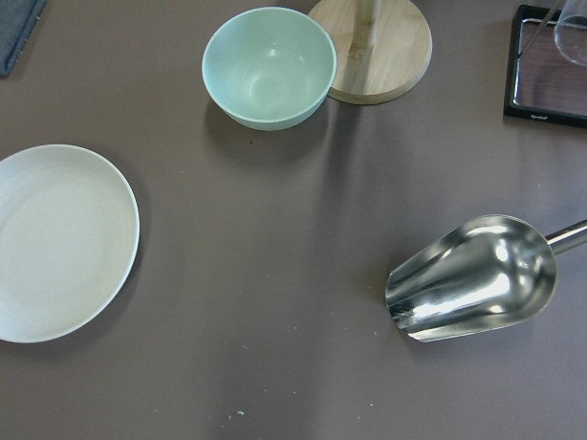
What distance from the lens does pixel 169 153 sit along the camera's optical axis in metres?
0.485

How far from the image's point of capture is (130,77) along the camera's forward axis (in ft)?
1.690

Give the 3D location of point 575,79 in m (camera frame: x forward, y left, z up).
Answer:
(0.474, -0.304, 0.152)

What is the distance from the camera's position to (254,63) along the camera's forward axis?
489mm

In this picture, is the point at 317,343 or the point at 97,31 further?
the point at 97,31

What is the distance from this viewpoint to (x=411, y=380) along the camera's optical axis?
1.327 feet

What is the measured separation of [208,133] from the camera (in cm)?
48.9

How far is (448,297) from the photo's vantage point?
15.85 inches

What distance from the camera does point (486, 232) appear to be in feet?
1.326

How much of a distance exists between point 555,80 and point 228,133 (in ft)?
1.182

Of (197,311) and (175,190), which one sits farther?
(175,190)

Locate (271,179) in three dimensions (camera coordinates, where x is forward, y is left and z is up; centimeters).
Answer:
(46.8, 2.3, 4.3)

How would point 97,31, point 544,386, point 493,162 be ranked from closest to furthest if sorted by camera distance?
point 544,386
point 493,162
point 97,31

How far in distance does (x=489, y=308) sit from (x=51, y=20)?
1.944ft

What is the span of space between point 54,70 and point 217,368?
0.395 m

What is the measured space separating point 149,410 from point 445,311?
28.9 cm

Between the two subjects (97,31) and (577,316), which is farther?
(97,31)

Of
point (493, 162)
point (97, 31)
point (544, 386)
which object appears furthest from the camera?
point (97, 31)

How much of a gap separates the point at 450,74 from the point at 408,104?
0.061m

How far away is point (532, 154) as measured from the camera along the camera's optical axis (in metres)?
0.458

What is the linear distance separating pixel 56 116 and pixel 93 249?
0.169 metres

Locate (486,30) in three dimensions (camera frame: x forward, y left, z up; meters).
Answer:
(0.504, -0.221, 0.218)

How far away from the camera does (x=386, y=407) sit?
39.9cm
